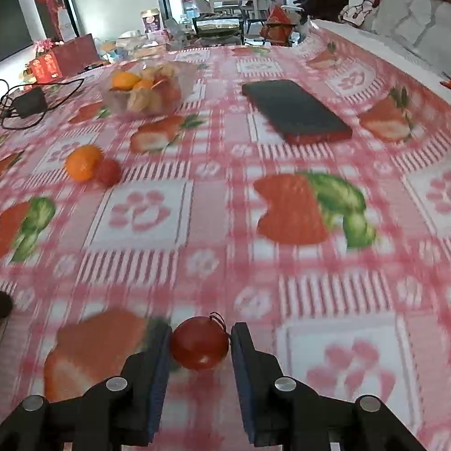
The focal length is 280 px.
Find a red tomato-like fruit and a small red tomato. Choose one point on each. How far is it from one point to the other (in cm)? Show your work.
Red tomato-like fruit: pixel (199, 342), depth ≈ 11.0 cm
Small red tomato: pixel (108, 172), depth ≈ 21.7 cm
Offset in the image plane ≈ 13.0 cm
Depth offset = 21.7 − 11.0 = 10.7 cm
Distance = √(offset in the image plane² + depth offset²) = √(13.0² + 10.7²) = 16.8 cm
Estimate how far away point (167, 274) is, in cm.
16.6
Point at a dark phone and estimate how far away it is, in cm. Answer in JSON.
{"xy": [293, 111], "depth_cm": 25.6}
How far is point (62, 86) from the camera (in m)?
0.536
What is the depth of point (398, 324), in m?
0.124
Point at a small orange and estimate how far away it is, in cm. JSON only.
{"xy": [124, 80], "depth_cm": 30.0}
